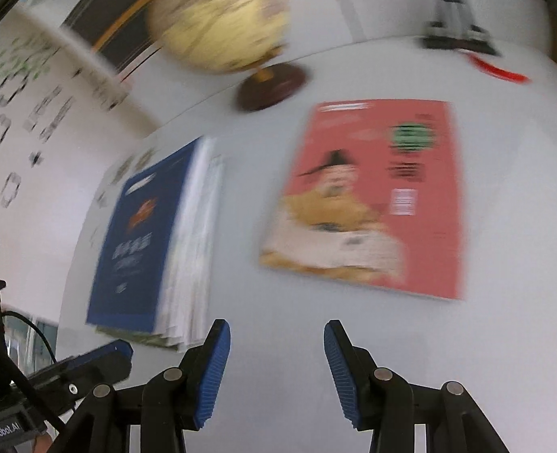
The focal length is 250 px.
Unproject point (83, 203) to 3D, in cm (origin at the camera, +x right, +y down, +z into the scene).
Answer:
(-123.8, -20.2, 123.7)

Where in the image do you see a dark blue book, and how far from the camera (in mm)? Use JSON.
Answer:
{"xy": [138, 235], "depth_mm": 243}

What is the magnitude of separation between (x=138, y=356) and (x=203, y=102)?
1.651 feet

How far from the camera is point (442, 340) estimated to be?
0.129 meters

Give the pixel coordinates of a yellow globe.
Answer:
(219, 20)

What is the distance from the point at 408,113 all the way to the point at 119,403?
0.325 metres

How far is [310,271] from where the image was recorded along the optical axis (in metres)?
0.199

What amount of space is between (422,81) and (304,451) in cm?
42.2

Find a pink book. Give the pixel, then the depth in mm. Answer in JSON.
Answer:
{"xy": [373, 194], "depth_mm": 205}

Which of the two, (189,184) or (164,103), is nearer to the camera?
(189,184)

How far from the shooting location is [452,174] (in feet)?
0.592

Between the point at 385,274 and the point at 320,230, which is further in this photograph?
the point at 320,230

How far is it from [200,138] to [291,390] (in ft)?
0.918

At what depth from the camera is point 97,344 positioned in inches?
11.39

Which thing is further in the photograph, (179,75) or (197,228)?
(179,75)

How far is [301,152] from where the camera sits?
0.870 feet

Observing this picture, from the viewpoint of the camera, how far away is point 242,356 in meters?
0.187

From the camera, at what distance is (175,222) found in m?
0.218

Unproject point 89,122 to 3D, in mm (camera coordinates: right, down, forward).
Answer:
(-1338, -816, 1300)

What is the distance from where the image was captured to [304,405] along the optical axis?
14.6cm
